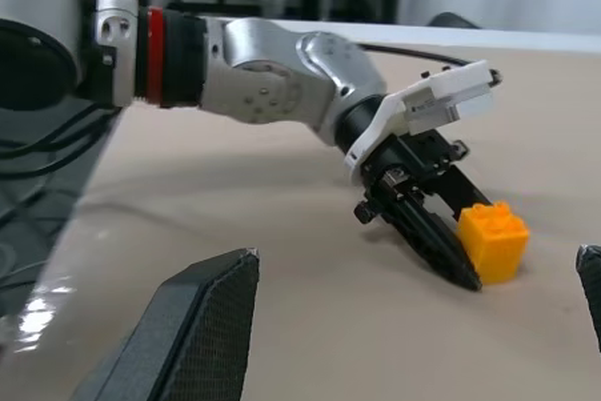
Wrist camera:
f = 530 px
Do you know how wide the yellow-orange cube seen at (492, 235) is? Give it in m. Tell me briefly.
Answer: The breadth of the yellow-orange cube seen at (492, 235) is about 0.039 m.
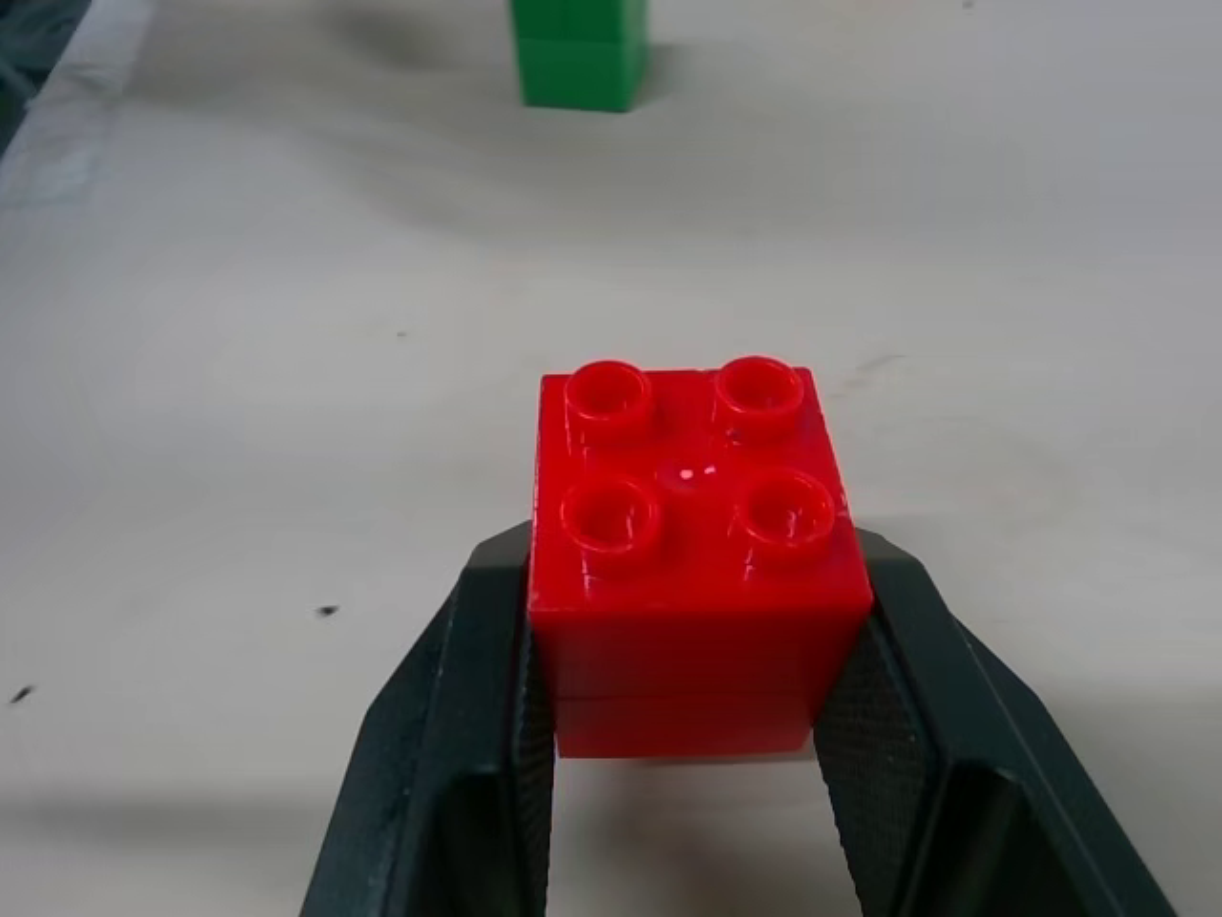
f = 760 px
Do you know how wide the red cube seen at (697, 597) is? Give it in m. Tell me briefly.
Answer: The breadth of the red cube seen at (697, 597) is about 0.031 m.
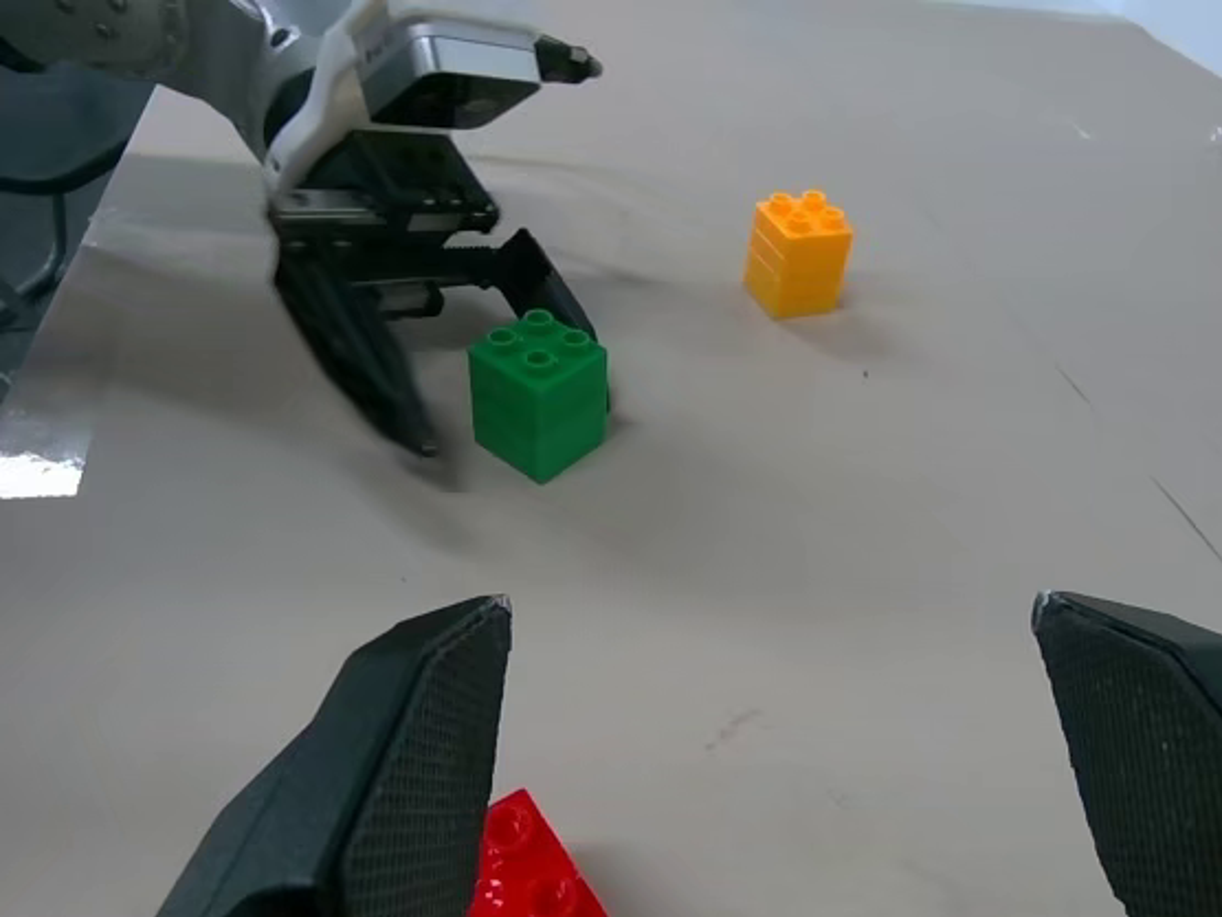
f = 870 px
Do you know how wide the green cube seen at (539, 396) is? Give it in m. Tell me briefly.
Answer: The breadth of the green cube seen at (539, 396) is about 0.042 m.
